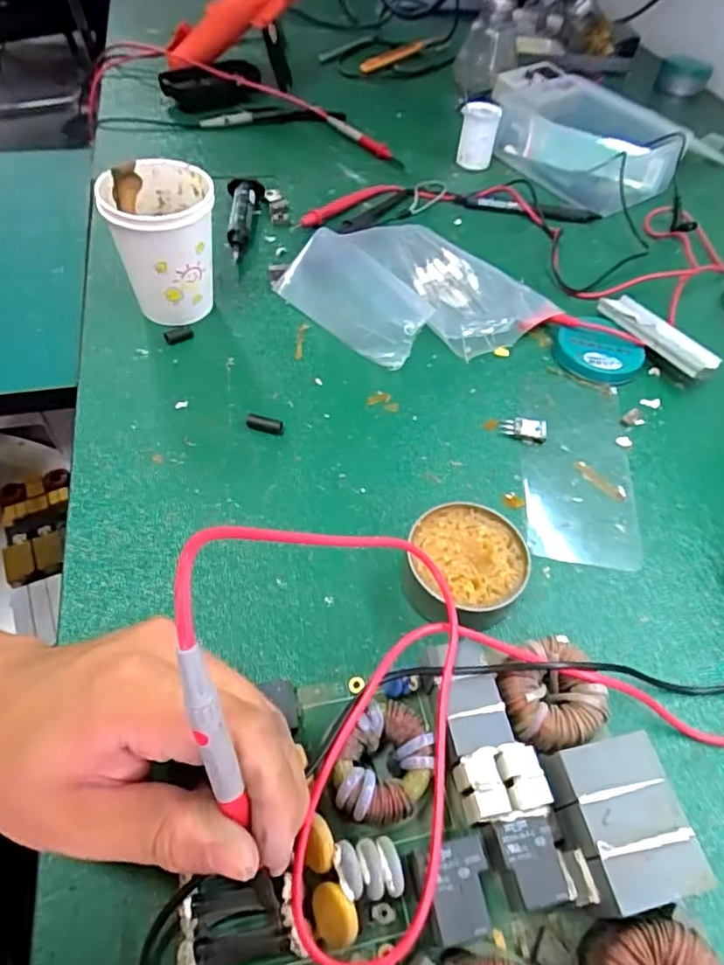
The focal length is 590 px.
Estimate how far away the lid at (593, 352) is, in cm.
44.3
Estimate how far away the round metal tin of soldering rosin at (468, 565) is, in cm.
31.5
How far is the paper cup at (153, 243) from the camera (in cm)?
41.8
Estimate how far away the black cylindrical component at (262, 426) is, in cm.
38.3
